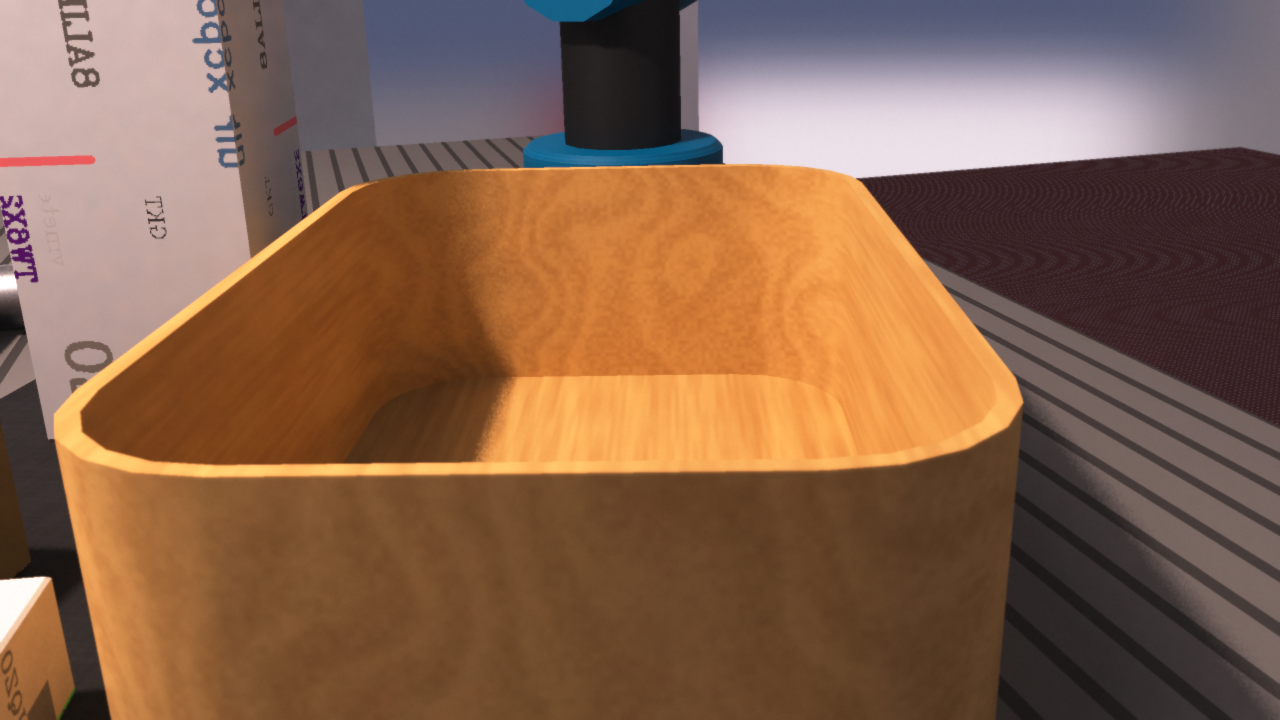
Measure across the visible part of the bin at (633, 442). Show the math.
Actual size ≈ 14.6 cm
Edges: (55, 442), (1019, 442)
Size in the image = 1019 - 55 = 964 px
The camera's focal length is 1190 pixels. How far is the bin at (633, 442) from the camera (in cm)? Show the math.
Distance from the camera = focal length · actual size / size in the image = 1190 · 14.6 / 964 = 18.0 cm
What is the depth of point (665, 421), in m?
0.371
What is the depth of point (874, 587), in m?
0.171
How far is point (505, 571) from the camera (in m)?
0.170
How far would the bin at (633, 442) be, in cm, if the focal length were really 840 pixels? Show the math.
Distance from the camera = focal length · actual size / size in the image = 840 · 14.6 / 964 = 12.7 cm
